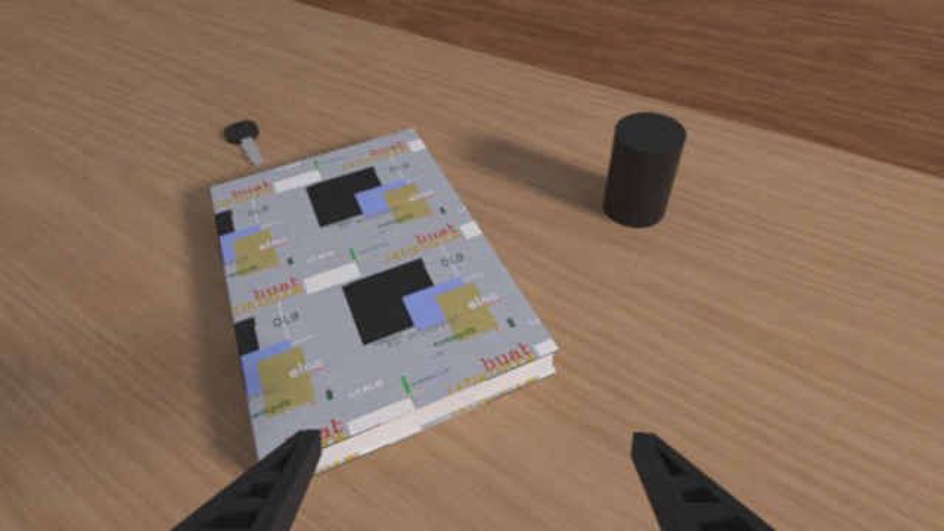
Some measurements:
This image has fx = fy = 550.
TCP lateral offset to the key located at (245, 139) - 165 mm left
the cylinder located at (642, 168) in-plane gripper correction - 85 mm right / 46 mm up
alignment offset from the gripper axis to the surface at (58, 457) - 183 mm left / 70 mm down
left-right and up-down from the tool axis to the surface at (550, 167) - 47 mm right / 39 mm up
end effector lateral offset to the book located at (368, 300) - 53 mm left
